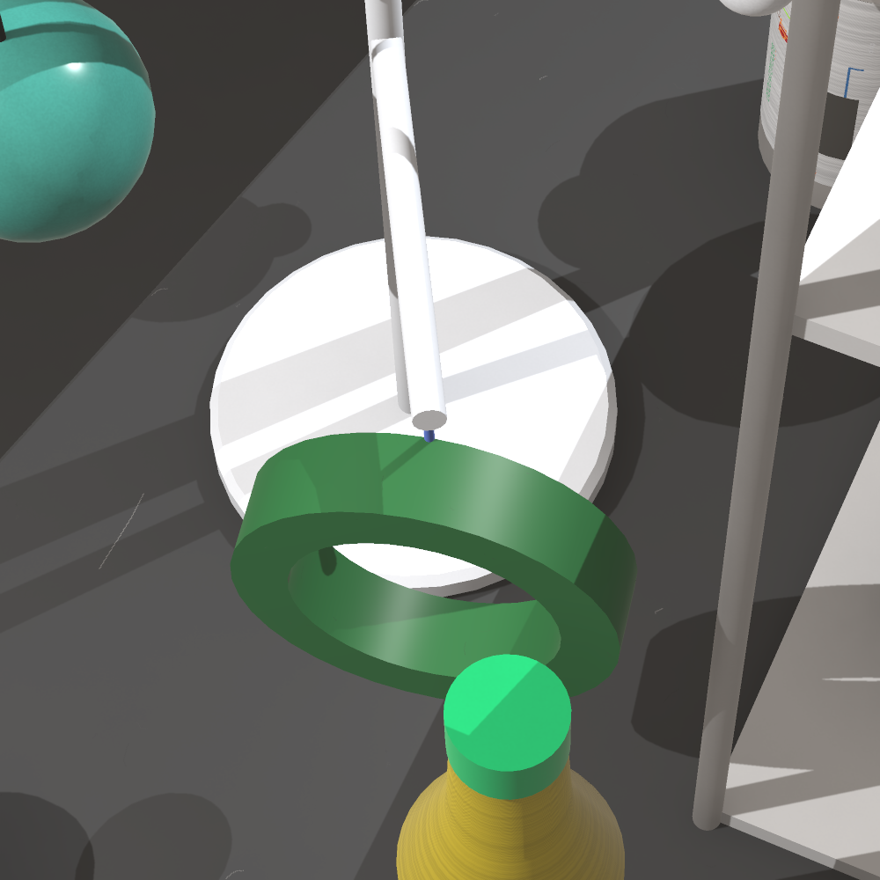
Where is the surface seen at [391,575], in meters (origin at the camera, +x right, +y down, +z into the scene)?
(-0.016, 0.044, 0.940)

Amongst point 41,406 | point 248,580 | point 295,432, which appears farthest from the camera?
point 41,406

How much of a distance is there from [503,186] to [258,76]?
103.7 cm

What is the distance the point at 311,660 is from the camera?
0.94 m

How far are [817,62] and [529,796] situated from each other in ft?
0.68

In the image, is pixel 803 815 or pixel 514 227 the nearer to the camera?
pixel 803 815

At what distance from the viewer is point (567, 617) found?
2.508ft

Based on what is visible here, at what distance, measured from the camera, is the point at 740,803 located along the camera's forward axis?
2.963ft

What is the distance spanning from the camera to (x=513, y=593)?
3.120 feet

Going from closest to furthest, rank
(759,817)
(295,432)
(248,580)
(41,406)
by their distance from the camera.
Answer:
(248,580)
(759,817)
(295,432)
(41,406)

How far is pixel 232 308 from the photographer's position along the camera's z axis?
1.01 metres

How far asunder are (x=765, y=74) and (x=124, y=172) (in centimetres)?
32.6

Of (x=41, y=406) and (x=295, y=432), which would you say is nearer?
(x=295, y=432)

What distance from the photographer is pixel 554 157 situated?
3.401 ft

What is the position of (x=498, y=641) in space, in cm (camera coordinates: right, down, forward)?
(1.6, 5.7, 81.5)

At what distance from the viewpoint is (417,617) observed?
82.4cm

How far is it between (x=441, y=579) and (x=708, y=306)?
0.14m

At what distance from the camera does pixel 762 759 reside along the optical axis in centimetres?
91.0

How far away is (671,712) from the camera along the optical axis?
0.93 metres

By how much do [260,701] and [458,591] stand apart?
74mm

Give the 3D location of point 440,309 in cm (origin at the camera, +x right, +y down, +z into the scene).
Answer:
(0.0, -4.5, 99.0)

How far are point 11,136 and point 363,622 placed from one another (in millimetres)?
178
